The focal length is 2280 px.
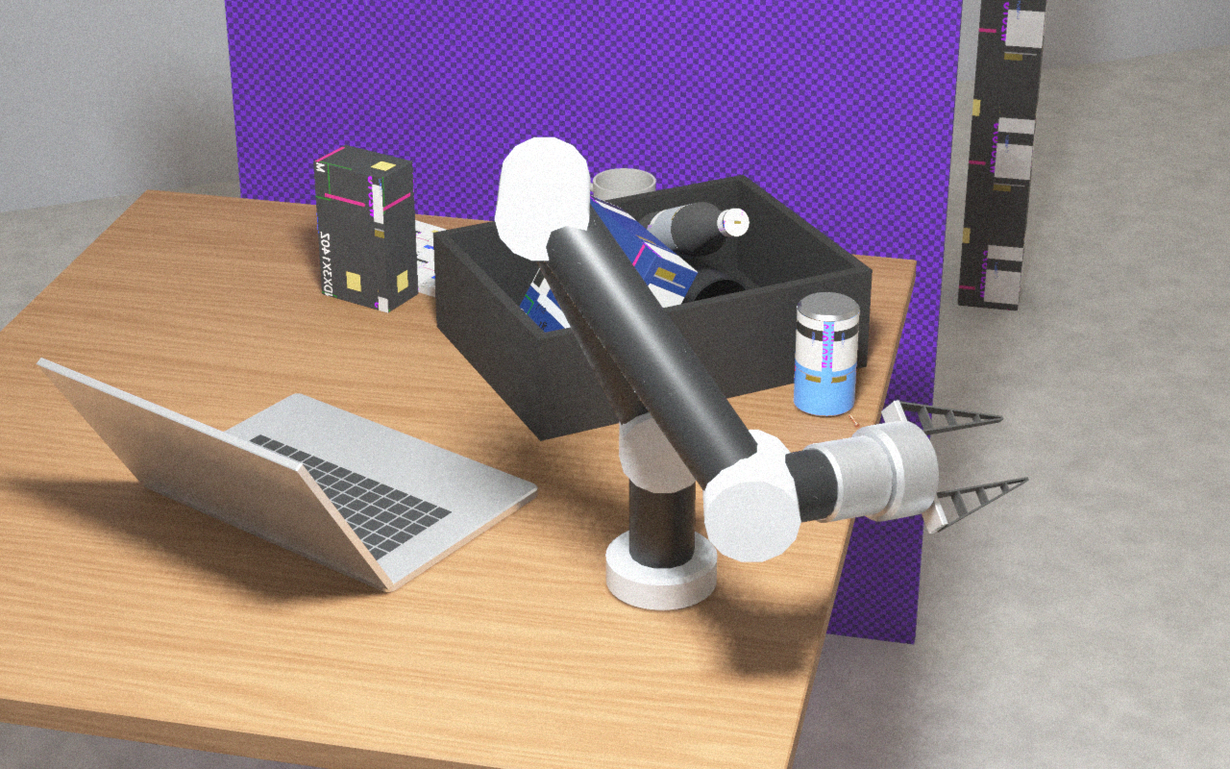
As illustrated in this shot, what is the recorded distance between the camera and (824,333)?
2.399m

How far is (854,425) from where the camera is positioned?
2429 mm

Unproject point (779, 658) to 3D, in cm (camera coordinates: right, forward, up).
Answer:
(14.8, 205.1, -24.7)

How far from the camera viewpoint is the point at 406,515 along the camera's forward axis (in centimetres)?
224.6

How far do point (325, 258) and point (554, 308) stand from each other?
0.324 m

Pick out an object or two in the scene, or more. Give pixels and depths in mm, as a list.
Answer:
- laptop (281, 501): 2087 mm
- bottle (696, 228): 2520 mm

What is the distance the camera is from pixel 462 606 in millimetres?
2127

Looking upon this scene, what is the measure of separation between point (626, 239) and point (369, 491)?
410 mm

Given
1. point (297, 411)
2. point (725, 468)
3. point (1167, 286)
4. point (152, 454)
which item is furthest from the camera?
point (1167, 286)

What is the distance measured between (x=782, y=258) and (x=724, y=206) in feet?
0.381

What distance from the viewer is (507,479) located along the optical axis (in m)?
2.311

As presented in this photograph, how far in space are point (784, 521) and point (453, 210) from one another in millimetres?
1501

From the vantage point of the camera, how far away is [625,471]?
2055 mm

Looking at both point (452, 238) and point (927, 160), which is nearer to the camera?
point (452, 238)

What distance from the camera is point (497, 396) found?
2494 millimetres

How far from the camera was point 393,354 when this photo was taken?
2583 mm

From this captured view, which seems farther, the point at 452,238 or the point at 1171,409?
the point at 1171,409

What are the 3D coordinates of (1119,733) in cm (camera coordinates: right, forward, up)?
(72.6, 327.3, -50.2)
